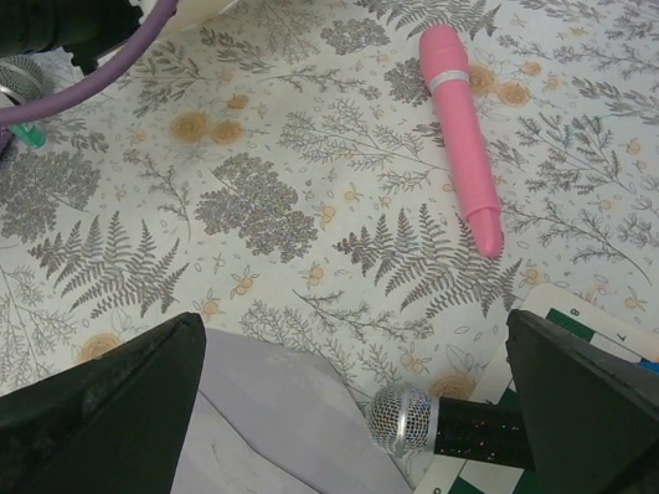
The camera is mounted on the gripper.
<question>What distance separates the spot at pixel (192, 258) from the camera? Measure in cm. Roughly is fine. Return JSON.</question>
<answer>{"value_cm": 48}</answer>
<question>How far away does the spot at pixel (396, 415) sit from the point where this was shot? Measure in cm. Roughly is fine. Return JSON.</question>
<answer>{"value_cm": 35}</answer>
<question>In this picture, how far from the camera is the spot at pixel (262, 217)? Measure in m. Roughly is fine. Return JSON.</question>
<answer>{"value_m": 0.49}</answer>
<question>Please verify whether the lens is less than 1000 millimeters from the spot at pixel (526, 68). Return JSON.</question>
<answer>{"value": true}</answer>
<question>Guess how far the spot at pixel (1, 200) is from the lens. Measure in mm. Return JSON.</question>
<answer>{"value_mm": 542}</answer>
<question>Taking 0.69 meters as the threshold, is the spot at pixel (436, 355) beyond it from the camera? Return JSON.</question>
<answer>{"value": false}</answer>
